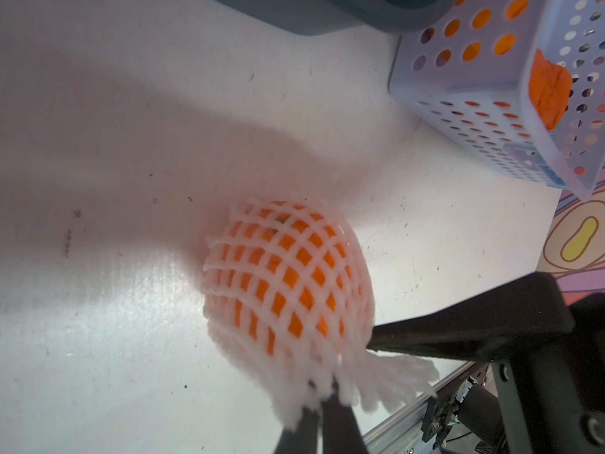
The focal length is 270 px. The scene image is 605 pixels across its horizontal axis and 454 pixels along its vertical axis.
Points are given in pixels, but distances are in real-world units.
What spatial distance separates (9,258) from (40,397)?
5.6cm

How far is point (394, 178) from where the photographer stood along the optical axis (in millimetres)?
197

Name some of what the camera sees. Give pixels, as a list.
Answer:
- orange [308, 297]
- white foam net [347, 363]

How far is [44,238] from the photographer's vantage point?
3.87 inches

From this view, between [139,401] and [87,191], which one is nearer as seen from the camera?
[87,191]

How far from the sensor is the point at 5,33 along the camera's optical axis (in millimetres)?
81

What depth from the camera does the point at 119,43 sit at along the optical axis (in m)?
0.094

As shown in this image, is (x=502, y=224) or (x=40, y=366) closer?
(x=40, y=366)

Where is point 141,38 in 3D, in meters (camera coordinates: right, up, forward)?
(-0.057, 0.062, 0.097)

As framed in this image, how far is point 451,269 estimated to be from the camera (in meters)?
0.296

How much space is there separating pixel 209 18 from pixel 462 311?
0.503 ft

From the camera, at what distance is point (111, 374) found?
124mm

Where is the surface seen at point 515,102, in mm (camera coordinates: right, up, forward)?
(98, 54, 116)

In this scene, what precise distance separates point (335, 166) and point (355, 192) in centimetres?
2.5

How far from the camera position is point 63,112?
9.2 cm

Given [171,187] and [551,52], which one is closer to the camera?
[171,187]

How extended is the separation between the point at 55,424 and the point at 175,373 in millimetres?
45

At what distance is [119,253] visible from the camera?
4.42 inches
